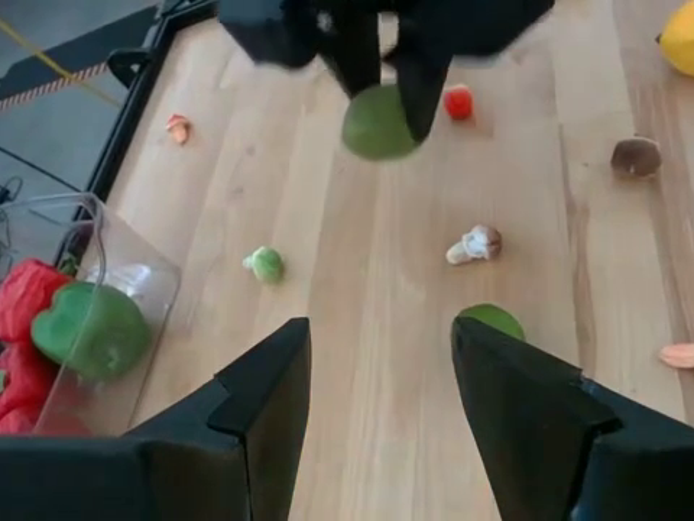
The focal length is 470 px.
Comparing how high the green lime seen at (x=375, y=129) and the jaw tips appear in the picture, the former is higher.
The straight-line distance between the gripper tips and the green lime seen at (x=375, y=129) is 214 millimetres.
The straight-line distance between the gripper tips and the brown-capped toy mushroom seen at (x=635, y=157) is 270 millimetres.
